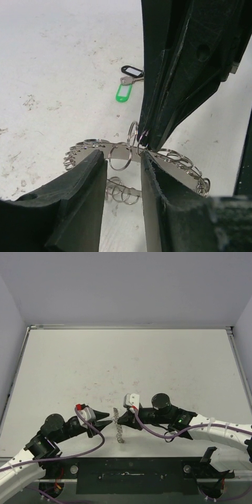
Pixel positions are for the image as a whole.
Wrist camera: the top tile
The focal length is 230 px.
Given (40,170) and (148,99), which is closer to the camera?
(148,99)

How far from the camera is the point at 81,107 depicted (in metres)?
0.387

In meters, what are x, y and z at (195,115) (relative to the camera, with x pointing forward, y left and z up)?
(0.366, -0.113, 0.017)

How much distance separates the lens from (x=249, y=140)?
33.2 cm

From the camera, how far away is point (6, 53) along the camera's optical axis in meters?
0.491

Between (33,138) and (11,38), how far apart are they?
0.307 m

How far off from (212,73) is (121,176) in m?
0.192

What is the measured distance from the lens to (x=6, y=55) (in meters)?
0.487

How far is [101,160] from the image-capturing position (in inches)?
5.03

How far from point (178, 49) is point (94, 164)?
8.4 centimetres

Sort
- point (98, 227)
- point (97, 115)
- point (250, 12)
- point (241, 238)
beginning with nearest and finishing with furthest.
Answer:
point (241, 238) < point (98, 227) < point (250, 12) < point (97, 115)

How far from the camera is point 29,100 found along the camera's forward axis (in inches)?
15.88

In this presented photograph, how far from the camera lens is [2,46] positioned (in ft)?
1.671

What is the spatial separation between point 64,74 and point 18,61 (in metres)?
0.114

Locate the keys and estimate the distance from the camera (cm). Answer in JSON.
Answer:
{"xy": [127, 84], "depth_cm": 41.4}

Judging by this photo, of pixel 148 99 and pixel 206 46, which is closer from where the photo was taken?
pixel 206 46

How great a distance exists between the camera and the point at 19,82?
434mm

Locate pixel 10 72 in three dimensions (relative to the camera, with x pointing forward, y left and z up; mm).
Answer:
(451, 229, 105)
